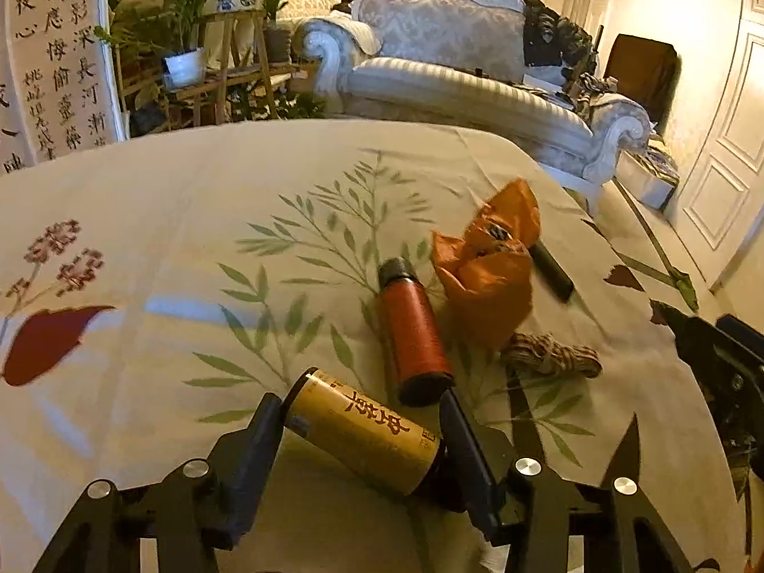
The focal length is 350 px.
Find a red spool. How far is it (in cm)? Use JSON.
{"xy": [413, 338], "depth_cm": 13.8}
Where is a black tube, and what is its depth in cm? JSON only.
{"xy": [553, 270], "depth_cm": 19.7}
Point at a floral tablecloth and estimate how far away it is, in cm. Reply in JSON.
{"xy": [129, 250], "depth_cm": 18.8}
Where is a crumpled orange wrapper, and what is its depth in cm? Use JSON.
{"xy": [493, 267], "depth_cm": 14.0}
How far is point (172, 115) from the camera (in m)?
1.289
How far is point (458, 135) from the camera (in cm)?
34.8
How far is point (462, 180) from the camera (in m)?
0.271
